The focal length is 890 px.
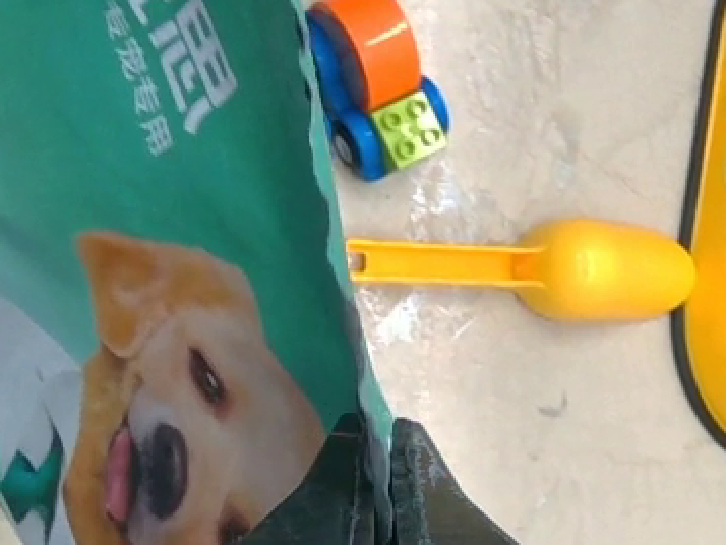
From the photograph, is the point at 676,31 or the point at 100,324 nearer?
the point at 100,324

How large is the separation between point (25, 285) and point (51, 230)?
0.031 meters

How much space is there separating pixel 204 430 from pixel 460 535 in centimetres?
10.2

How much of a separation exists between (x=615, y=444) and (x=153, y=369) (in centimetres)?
39.6

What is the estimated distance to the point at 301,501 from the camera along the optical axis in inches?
4.13

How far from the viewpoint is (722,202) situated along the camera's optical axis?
0.538 m

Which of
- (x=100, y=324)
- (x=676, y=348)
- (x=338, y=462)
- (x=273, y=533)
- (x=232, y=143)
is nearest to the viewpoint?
(x=273, y=533)

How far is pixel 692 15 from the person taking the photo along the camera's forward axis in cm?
56.4

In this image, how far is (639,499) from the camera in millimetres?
532

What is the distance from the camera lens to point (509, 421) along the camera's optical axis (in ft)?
1.672

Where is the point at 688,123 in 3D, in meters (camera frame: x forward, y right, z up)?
(0.559, 0.207, 0.095)

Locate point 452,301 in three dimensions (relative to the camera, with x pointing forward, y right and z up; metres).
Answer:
(0.504, 0.051, -0.017)

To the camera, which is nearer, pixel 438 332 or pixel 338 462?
pixel 338 462

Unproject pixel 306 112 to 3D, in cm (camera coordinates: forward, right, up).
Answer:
(12.8, -0.8, 2.3)

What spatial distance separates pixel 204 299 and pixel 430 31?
37.2 centimetres

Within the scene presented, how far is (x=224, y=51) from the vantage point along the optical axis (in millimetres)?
144

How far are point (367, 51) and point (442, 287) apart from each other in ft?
0.455

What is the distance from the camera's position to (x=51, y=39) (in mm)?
180

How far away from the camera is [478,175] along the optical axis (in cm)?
51.4

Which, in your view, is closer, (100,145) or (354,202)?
(100,145)

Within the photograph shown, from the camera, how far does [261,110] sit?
0.468 feet

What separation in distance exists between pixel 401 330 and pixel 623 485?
0.566ft

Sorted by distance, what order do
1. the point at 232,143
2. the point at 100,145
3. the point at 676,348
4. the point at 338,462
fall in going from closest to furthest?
the point at 338,462
the point at 232,143
the point at 100,145
the point at 676,348
